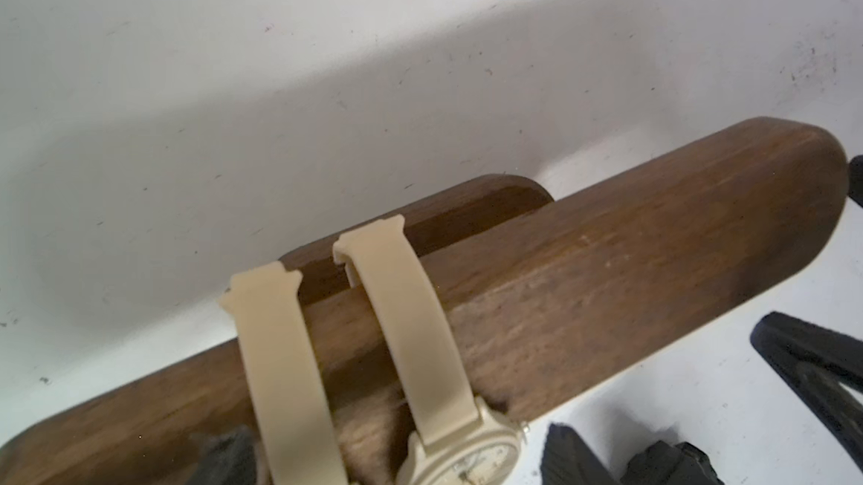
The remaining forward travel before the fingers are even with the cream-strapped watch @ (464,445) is 0.4 in.
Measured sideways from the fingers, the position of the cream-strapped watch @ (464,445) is 0.5 in right.
